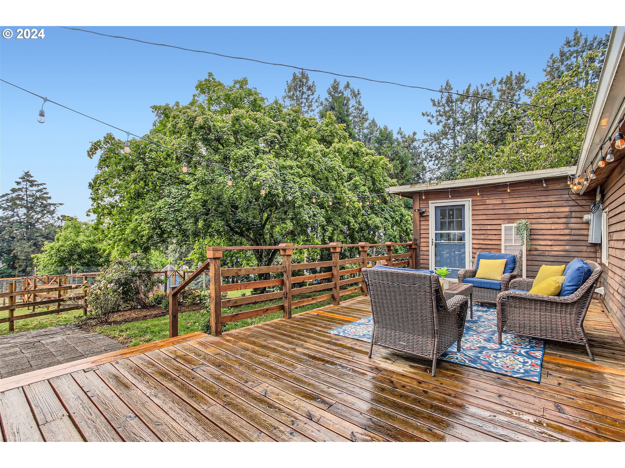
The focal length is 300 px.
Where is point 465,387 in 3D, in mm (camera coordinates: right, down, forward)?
(1083, 1085, 2092)

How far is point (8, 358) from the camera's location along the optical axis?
4.57 meters

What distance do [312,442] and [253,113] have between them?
8.68 m

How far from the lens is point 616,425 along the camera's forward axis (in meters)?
1.62

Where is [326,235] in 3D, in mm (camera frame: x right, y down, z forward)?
(429, 54, 8953)

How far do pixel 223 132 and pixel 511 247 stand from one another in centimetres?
742

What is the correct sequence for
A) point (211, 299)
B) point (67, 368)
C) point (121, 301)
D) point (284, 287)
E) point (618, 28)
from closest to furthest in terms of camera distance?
point (618, 28)
point (67, 368)
point (211, 299)
point (284, 287)
point (121, 301)

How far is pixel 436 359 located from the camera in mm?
2346

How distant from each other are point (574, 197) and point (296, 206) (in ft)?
19.1

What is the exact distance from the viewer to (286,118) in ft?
32.8

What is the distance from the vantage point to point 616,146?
227 cm

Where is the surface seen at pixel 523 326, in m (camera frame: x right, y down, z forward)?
(2.09, 0.91, 2.93)

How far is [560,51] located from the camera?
15531 millimetres

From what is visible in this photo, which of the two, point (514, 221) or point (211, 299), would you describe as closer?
point (211, 299)

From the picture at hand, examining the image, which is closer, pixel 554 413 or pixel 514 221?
pixel 554 413

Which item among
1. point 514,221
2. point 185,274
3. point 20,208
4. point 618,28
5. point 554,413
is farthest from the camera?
point 20,208

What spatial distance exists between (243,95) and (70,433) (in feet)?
34.2

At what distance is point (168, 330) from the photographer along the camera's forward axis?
6.12 m

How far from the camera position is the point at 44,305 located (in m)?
8.76

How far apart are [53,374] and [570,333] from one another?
438 cm

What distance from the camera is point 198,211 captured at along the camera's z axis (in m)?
7.95

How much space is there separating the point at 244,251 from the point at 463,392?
8.73 m

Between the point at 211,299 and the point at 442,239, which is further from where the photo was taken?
the point at 442,239
